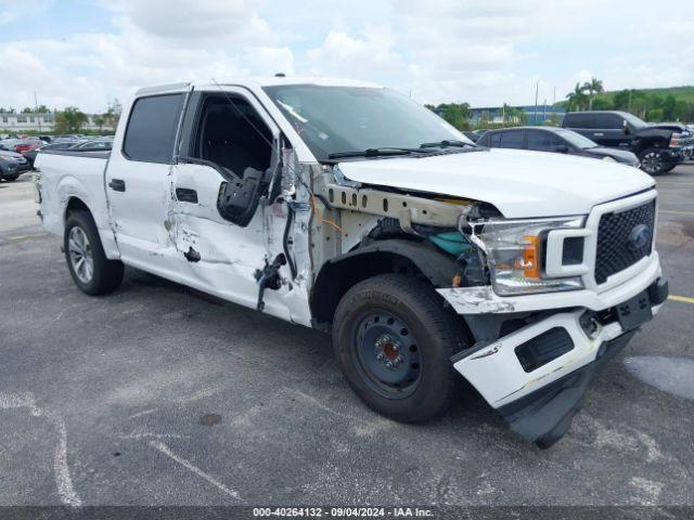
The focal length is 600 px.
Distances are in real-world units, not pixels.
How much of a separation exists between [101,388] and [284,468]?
5.32 feet

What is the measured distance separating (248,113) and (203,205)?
71 cm

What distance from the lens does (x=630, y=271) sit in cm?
312

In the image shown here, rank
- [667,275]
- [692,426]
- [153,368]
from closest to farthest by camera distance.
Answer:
[692,426], [153,368], [667,275]

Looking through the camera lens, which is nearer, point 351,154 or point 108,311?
point 351,154

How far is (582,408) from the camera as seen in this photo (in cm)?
347

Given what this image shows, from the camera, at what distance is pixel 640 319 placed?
3080 mm

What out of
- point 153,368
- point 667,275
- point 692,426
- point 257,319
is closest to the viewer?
point 692,426

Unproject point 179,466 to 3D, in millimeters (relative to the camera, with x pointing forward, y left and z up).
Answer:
(3010, 845, -1042)

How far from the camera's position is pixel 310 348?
4484mm

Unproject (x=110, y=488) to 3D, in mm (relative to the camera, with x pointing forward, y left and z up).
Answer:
(2836, 1126, -1085)

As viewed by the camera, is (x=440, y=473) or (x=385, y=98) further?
(x=385, y=98)

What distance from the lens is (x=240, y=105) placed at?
4.13 meters

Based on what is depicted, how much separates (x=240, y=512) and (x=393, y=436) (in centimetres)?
94

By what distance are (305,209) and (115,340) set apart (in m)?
2.24

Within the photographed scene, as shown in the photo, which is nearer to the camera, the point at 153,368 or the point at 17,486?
the point at 17,486

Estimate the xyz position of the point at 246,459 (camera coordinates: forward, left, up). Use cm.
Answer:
(304, 51, -102)

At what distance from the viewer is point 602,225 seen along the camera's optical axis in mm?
2852

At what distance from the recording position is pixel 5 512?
2666 millimetres

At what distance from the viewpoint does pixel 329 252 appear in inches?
137

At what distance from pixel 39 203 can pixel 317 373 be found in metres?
4.28

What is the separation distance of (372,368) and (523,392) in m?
0.92

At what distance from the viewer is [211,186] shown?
405 cm
